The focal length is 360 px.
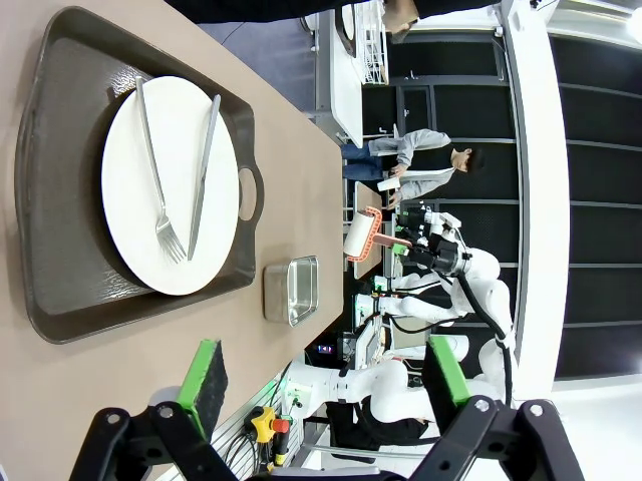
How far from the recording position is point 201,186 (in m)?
0.447

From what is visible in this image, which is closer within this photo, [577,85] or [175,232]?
[175,232]

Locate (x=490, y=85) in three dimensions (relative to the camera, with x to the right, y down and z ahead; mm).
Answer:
(2315, -2178, 4246)

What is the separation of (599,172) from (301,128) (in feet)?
15.075

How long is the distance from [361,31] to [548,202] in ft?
11.161

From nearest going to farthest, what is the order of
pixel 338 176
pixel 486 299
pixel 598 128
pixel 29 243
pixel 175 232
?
pixel 29 243, pixel 175 232, pixel 486 299, pixel 338 176, pixel 598 128

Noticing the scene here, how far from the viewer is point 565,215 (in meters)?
3.747

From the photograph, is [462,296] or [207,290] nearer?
[207,290]

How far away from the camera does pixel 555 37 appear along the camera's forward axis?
11.836 feet

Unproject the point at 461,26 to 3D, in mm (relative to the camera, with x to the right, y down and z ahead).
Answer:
(1960, -3022, 4115)

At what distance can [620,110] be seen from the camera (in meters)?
3.394

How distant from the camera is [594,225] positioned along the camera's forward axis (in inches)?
145.83

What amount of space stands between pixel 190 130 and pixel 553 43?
5.277 m

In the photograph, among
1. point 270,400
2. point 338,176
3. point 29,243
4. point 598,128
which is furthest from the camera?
point 598,128

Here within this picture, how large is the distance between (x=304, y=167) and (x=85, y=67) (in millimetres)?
654

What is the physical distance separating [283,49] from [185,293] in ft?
9.634

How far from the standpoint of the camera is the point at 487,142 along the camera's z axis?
171.06 inches

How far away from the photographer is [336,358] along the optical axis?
2.395m

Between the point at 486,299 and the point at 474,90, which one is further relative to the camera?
the point at 474,90

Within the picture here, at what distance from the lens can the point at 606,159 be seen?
140.52 inches

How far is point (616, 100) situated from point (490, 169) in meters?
2.175

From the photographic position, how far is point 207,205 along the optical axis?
0.468 metres

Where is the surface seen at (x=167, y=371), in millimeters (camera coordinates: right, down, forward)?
(-188, 154, 405)
